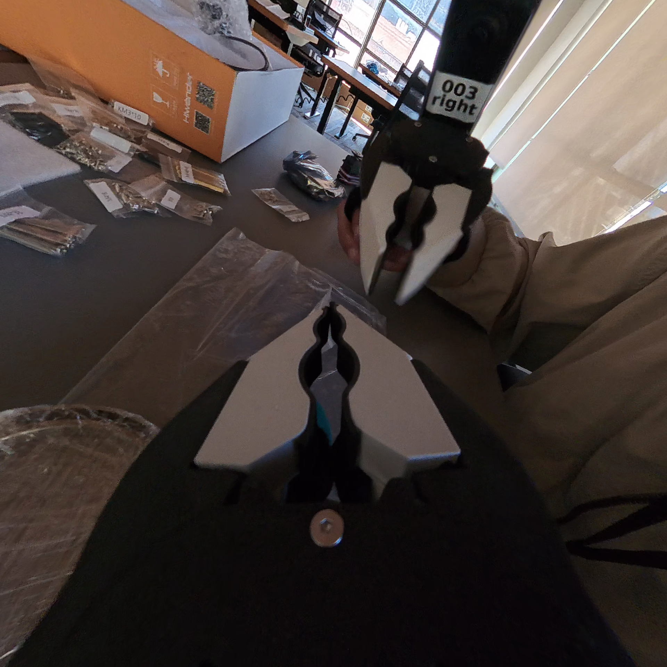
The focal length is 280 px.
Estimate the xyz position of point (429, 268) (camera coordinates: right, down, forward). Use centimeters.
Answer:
(5.8, -3.9, 16.8)

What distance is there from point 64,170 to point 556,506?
496 mm

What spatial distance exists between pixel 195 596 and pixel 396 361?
7.4 cm

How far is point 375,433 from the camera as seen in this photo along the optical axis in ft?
0.233

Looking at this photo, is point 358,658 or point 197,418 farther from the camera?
point 197,418

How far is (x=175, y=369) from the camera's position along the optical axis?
0.521 ft

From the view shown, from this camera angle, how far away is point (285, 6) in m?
2.008

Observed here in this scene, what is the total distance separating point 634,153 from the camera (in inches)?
82.12

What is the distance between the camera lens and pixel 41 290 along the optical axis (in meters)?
0.151

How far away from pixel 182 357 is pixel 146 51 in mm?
298

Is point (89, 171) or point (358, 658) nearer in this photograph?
point (358, 658)

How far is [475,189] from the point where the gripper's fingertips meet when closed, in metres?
0.135

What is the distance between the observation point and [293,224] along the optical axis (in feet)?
1.038

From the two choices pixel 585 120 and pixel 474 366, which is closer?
pixel 474 366

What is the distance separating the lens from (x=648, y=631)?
0.181 metres

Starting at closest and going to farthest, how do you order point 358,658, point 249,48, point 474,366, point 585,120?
point 358,658 < point 474,366 < point 249,48 < point 585,120

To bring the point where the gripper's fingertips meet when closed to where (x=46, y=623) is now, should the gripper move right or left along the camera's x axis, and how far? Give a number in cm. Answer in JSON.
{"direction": "left", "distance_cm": 4.4}

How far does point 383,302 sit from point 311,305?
96 millimetres

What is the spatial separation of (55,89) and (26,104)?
52mm

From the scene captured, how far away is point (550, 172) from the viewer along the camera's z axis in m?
2.843

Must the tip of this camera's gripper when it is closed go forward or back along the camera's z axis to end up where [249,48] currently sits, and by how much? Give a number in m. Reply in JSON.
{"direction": "forward", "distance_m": 0.239}

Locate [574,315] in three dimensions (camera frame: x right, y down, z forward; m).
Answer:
(0.282, -0.021, 0.327)

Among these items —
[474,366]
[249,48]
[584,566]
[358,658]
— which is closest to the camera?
[358,658]

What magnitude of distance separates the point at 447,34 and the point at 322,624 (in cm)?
26.0

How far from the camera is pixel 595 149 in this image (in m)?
2.423

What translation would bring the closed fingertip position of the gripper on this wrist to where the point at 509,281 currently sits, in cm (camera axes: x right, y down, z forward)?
(21.6, -5.0, 19.2)

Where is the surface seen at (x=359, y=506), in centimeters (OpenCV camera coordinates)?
(0.5, 3.3, 5.3)
